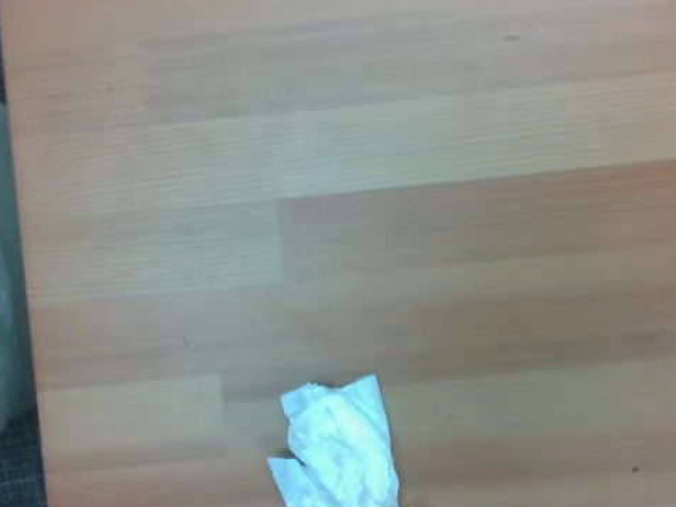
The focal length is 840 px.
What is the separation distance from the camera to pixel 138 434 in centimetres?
49.8

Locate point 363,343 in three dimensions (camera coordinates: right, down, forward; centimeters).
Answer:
(1.5, 5.3, 49.2)

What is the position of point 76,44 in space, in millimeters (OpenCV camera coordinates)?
(-150, -121, 500)

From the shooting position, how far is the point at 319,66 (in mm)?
494

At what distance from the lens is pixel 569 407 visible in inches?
19.14

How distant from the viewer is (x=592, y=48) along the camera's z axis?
486 millimetres

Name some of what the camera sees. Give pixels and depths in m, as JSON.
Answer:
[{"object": "tissue", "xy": [349, 486], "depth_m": 0.482}]

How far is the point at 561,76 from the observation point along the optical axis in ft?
1.598

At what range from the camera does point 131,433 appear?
49.8 cm

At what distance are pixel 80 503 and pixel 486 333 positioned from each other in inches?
10.15

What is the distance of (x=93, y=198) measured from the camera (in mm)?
499

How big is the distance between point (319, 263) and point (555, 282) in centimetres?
13.9

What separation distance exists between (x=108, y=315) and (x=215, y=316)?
62 mm

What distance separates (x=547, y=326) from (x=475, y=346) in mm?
43

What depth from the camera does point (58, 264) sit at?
500 mm
